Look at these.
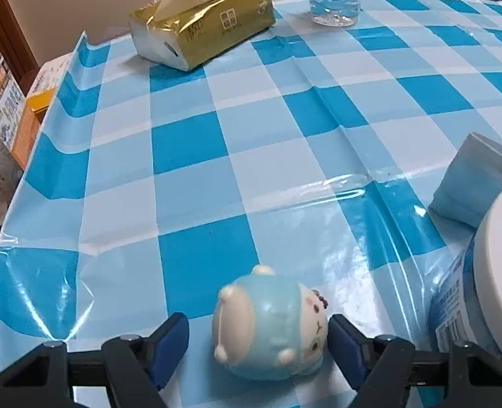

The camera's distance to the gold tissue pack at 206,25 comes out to thirty-one centimetres.
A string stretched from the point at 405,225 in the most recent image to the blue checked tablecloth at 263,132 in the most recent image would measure twelve centimetres.
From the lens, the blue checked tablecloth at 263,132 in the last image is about twenty-six centimetres away.
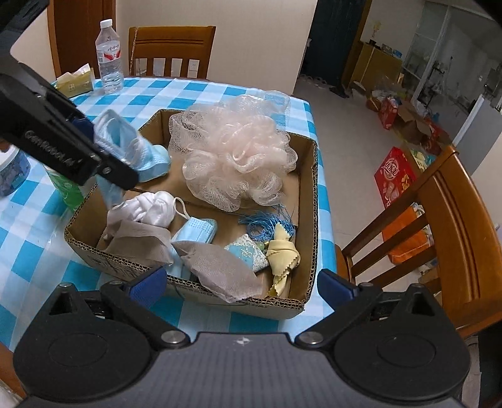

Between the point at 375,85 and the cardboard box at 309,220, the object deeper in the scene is the point at 375,85.
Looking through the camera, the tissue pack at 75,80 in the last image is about forty-six centimetres away.
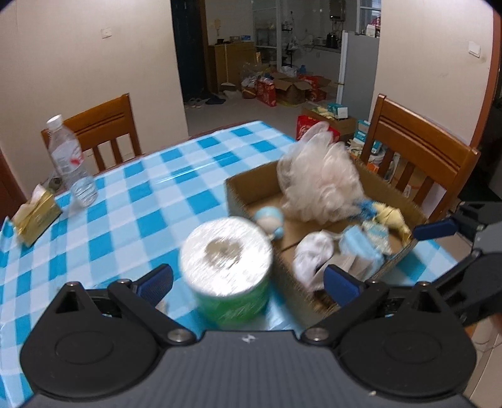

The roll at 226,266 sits twenty-three centimetres from the camera.
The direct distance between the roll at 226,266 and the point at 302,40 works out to four hundred ninety-nine centimetres.
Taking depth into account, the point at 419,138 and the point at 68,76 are two hundred twenty centimetres apart.
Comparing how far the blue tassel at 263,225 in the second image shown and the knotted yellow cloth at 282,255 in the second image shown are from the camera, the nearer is the knotted yellow cloth.
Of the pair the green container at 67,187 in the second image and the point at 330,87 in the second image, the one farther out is the point at 330,87 in the second image.
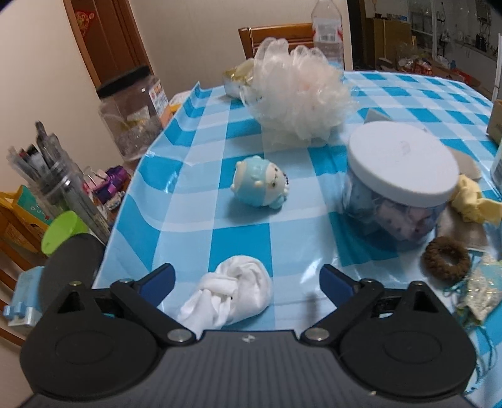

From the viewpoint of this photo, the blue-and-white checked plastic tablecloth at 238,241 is twenty-one centimetres away.
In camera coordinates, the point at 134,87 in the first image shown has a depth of thirty-three centimetres.
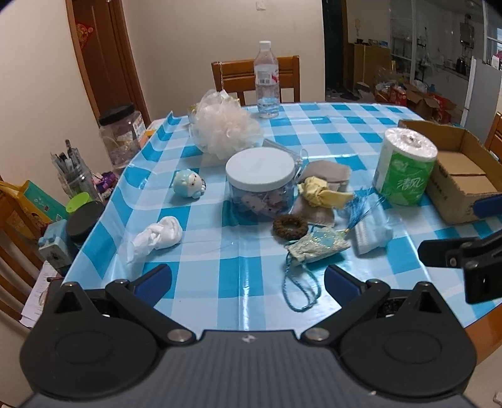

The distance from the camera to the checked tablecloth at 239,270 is twenty-eight centimetres.
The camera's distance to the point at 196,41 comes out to one hundred sixty-four centimetres.
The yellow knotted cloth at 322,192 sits thirty-two centimetres from the camera.
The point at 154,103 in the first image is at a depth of thirty centimetres.
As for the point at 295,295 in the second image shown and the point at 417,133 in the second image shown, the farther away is the point at 417,133 in the second image shown.
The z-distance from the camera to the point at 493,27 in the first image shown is thirty-eight centimetres.
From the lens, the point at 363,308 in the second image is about seven centimetres away.
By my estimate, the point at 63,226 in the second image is twenty-seven centimetres from the camera.
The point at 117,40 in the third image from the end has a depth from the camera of one hundred twenty-six centimetres.
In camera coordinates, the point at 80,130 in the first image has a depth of twenty-nine centimetres.
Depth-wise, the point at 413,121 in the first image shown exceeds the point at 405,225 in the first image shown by six centimetres.
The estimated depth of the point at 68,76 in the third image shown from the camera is one hundred nineteen centimetres.
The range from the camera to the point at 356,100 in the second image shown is two hundred seventy-eight centimetres.
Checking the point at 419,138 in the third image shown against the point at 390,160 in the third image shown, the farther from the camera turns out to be the point at 390,160 in the third image shown.
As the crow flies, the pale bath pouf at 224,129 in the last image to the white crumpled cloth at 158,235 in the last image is twenty-two centimetres.
